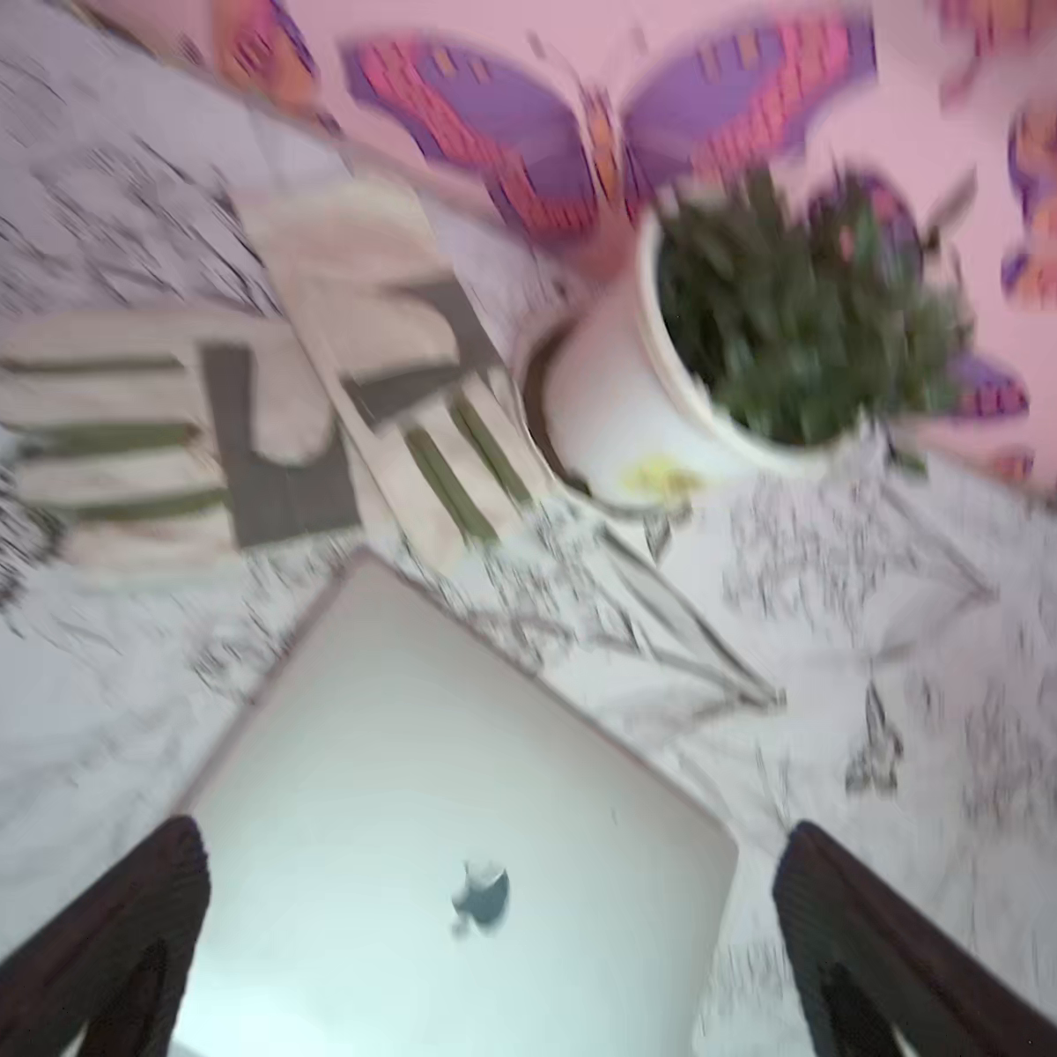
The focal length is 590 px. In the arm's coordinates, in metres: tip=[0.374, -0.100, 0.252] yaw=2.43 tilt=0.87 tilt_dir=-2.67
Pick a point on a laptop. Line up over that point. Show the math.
Laptop: pixel (410, 822)
Where the gripper would land: (305, 769)
Gap right in the image ≈ 0.056 m
Gap up in the image ≈ -0.025 m
Image right, in the arm's axes = (cos(yaw), sin(yaw)) = (cos(2.43), sin(2.43)) = (-0.757, 0.653)
Image up, in the arm's axes = (-sin(yaw), cos(yaw)) = (-0.653, -0.757)
Move = gap right × image right + gap up × image up = 0.056 × (-0.757, 0.653) + (-0.025) × (-0.653, -0.757) = (-0.026, 0.055) m
New position = tip + move = (0.374, -0.100) + (-0.026, 0.055) = (0.348, -0.045) m
Distance to move = √((-0.026)² + 0.055²) = 0.061 m
Lined up before moving (within 0.02 m)? 0.061 ≥ 0.02, so no
